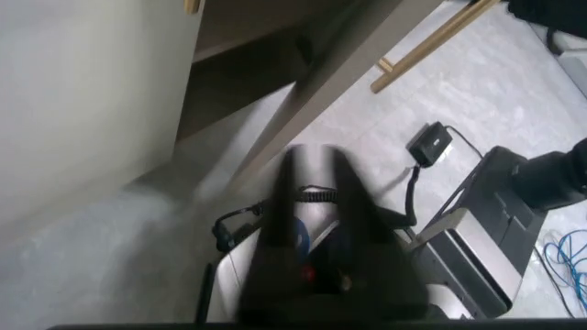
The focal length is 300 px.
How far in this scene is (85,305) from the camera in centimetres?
53.2

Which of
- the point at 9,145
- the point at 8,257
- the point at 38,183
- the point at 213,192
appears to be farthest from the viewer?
the point at 213,192

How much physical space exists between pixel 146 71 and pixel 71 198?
29.8cm

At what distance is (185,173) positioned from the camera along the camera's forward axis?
2.236 feet

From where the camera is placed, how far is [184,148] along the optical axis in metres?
0.692

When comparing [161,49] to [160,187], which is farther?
[160,187]

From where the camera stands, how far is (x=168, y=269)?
1.986 feet

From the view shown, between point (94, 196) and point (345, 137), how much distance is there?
634mm

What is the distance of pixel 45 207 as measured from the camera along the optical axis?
1.363 feet

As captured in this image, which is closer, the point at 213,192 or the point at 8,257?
the point at 8,257

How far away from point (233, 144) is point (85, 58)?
1.747 ft

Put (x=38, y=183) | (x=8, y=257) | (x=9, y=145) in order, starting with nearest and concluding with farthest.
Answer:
(x=9, y=145) < (x=38, y=183) < (x=8, y=257)

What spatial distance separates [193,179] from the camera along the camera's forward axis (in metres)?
0.685

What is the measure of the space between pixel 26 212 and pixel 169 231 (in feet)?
0.888

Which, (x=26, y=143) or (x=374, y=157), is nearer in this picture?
(x=26, y=143)

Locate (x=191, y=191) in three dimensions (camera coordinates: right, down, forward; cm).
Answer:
(-23.1, 5.0, 67.6)

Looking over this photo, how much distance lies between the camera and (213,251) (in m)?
0.669

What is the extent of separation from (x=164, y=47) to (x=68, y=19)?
0.094 metres

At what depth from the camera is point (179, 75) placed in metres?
0.331

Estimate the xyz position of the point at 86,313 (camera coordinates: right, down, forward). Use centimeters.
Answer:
(-37.3, 26.0, 53.1)

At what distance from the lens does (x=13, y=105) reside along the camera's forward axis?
0.206m

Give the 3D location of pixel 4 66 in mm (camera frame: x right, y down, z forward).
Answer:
(-171, -60, 174)

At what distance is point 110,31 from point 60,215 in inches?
16.66
